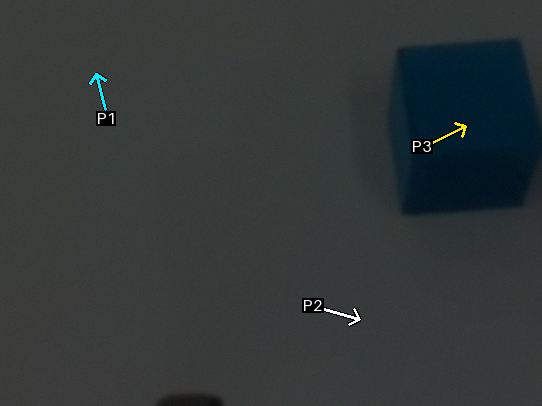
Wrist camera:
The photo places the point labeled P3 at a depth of 18 inches.
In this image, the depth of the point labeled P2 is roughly 18 inches.
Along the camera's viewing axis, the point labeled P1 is 21 inches out.
